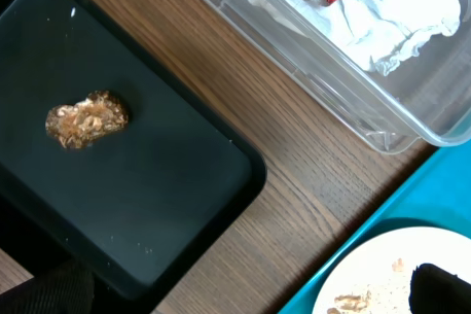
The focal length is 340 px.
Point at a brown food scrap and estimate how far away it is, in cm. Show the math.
Location: (79, 123)
Edges: (51, 135), (121, 103)
Apparent span = √((121 - 51)² + (135 - 103)²) = 77 px
Actual span ≈ 6.5 cm
Distance from the camera = focal length · actual span / apparent span = 340 · 6.5 / 77 = 28.7 cm
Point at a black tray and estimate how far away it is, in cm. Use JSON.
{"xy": [124, 205], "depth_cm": 29.6}
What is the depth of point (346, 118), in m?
0.30
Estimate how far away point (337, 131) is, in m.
0.30
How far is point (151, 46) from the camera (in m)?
0.29
